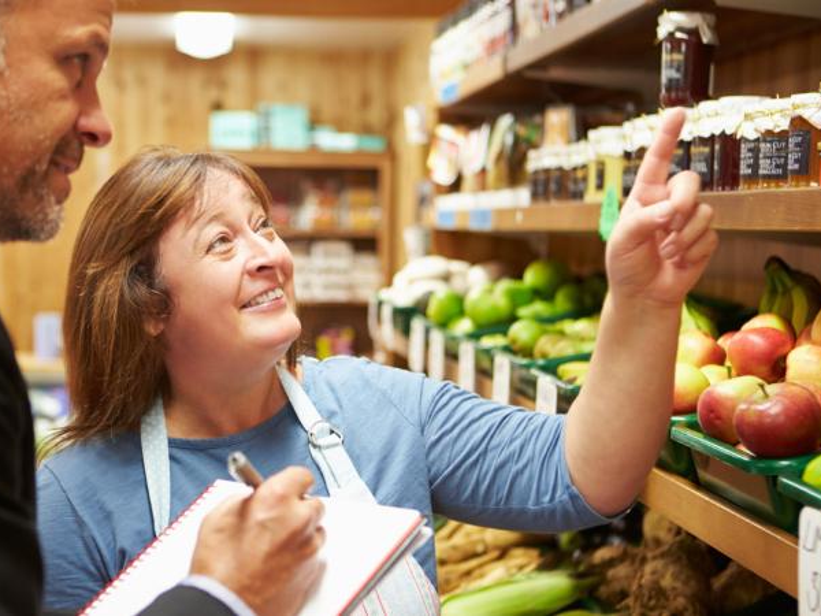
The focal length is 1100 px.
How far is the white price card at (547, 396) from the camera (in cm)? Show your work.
Endpoints: (548, 374), (545, 413)
Physical size ≈ 7.2 cm
Apparent size = √((548 − 545)² + (413 − 374)²) = 39 px
Depth = focal length × physical size / apparent size = 1100 × 7.2 / 39 = 203.1 cm
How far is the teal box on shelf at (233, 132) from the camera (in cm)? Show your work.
Endpoints: (207, 130), (259, 130)
Physical size ≈ 34.3 cm
Apparent size = 259 − 207 = 52 px
Depth = focal length × physical size / apparent size = 1100 × 34.3 / 52 = 725.6 cm
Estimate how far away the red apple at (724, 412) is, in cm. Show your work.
Endpoints: (746, 375), (716, 439)
Physical size ≈ 9.7 cm
Apparent size = √((746 − 716)² + (439 − 375)²) = 71 px
Depth = focal length × physical size / apparent size = 1100 × 9.7 / 71 = 150.3 cm
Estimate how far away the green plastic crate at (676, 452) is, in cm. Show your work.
Endpoints: (692, 414), (692, 482)
Physical size ≈ 9.9 cm
Apparent size = 482 − 414 = 68 px
Depth = focal length × physical size / apparent size = 1100 × 9.9 / 68 = 160.1 cm
